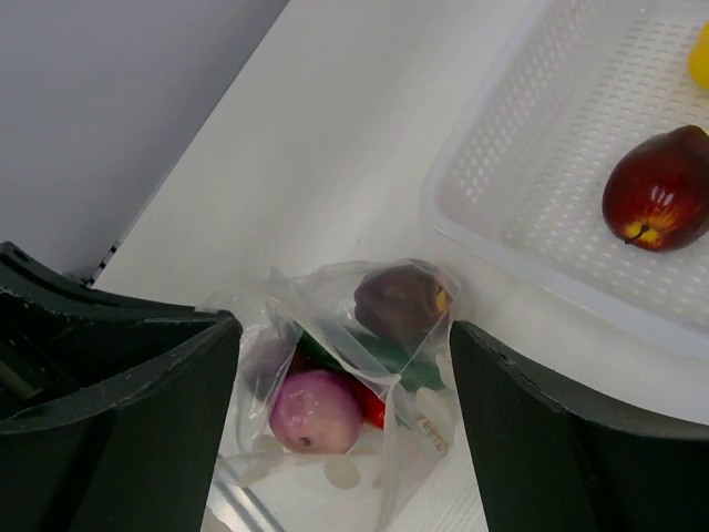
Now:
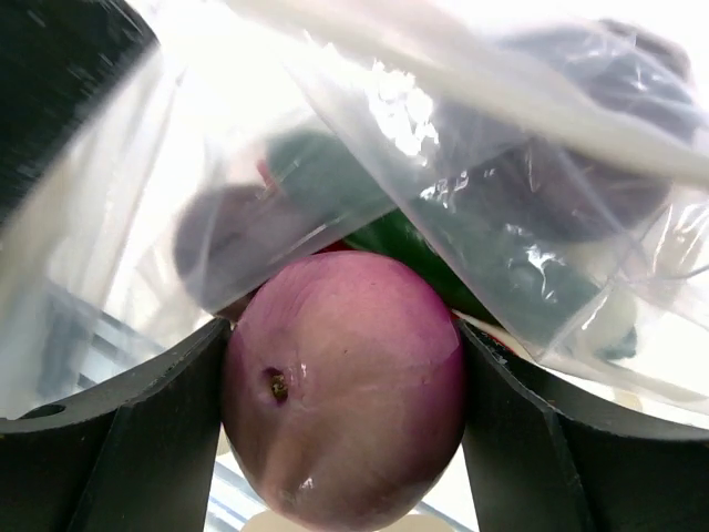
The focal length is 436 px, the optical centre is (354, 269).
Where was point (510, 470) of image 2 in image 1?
on the gripper
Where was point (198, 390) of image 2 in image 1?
on the gripper
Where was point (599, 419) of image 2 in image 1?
on the gripper
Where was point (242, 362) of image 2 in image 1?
moved
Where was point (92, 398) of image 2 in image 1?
on the gripper
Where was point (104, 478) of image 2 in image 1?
on the gripper
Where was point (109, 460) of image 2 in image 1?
on the gripper
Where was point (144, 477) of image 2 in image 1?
on the gripper
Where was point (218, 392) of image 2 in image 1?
on the gripper
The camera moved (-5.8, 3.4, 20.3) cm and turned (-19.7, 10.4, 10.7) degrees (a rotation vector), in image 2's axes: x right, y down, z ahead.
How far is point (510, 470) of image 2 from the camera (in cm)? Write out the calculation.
Same point in image 1: it moves with the camera, so can't triangulate
Depth by eye ≈ 9.4 cm
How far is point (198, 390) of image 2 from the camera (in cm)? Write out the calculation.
Same point in image 1: it moves with the camera, so can't triangulate
Depth by eye ≈ 10.6 cm
